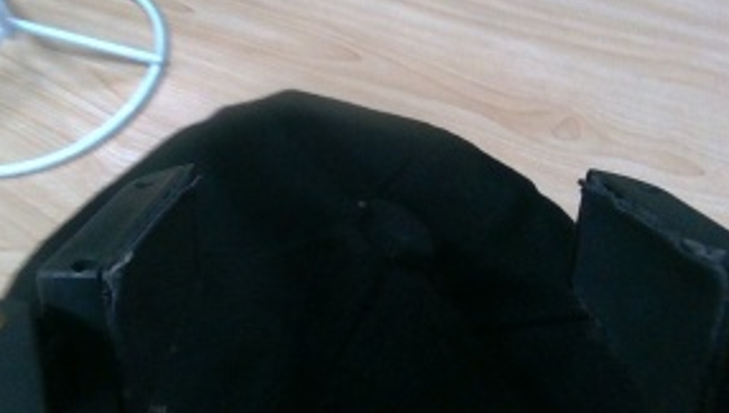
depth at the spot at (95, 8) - 29 cm
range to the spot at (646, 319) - 9 cm
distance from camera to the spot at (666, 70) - 28 cm
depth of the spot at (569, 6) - 30 cm
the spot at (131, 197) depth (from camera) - 9 cm
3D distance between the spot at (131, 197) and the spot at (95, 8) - 26 cm
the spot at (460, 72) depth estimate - 28 cm
